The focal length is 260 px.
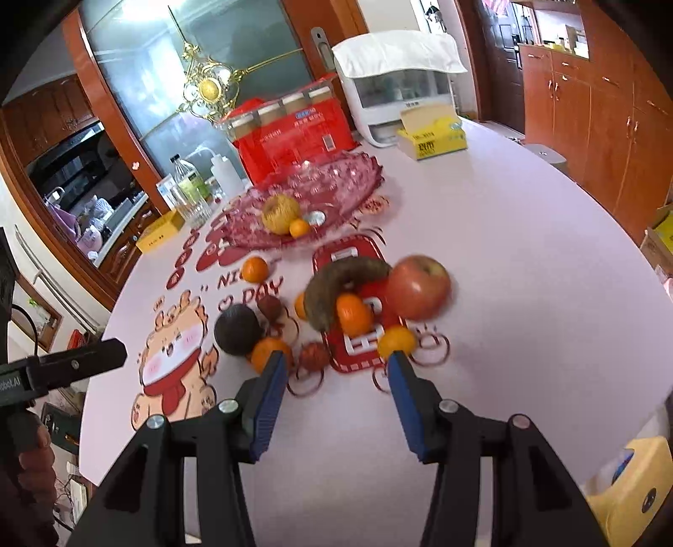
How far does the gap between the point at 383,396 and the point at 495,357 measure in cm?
11.6

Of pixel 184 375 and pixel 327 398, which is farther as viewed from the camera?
pixel 184 375

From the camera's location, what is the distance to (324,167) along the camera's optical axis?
46.1 centimetres

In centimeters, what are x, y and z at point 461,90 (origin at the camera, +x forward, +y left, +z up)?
(213.9, -149.8, 241.0)

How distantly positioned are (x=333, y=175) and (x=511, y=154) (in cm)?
40.2

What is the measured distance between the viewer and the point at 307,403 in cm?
24.2

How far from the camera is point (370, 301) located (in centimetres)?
29.7

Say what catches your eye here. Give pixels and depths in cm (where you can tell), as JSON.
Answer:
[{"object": "yellow pear-like fruit", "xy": [281, 213], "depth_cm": 39.0}, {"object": "small orange", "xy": [299, 227]}, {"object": "red apple", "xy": [417, 287], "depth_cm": 22.6}, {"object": "dark avocado", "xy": [238, 329], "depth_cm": 27.1}, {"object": "brown overripe banana", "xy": [337, 280], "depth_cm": 26.7}, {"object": "pink glass fruit dish", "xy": [349, 177]}]

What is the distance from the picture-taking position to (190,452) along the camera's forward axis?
0.06 m

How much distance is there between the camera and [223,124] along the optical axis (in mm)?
474

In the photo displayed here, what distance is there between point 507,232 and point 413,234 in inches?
5.45

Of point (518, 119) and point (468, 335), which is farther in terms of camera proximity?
point (518, 119)

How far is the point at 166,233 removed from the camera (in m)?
0.65

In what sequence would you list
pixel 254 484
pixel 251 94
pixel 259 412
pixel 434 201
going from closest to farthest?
1. pixel 259 412
2. pixel 254 484
3. pixel 434 201
4. pixel 251 94

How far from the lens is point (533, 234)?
0.910 feet

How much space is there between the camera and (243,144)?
1.662 ft

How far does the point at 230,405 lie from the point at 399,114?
62.2cm

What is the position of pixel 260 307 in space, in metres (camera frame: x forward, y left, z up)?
(0.312, 0.096, -0.022)
